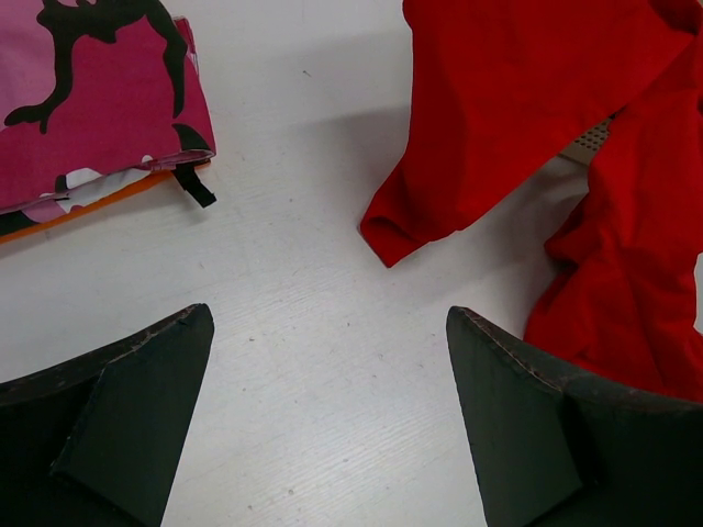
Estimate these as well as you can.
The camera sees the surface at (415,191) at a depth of 418 millimetres.
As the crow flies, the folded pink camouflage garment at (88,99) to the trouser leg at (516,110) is 336 millimetres.
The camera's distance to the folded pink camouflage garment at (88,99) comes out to 327 millimetres.
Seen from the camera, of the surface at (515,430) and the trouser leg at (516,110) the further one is the trouser leg at (516,110).
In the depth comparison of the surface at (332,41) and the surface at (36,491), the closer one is the surface at (36,491).
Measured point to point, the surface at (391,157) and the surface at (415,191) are 100 millimetres apart.
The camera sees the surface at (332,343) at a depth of 410 millimetres.
